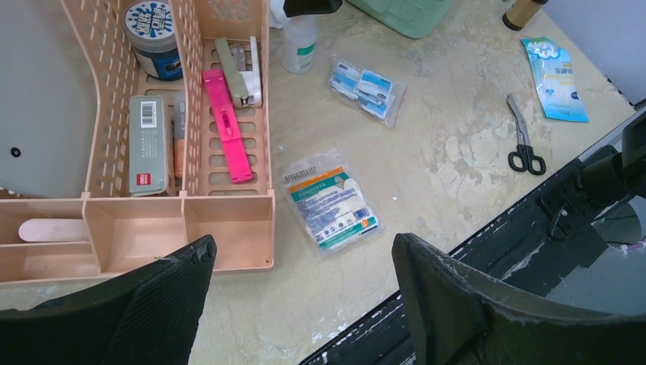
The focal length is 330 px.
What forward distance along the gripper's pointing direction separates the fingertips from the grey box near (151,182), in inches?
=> About 5.5 inches.
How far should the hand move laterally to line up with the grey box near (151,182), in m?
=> Left 0.168 meters.
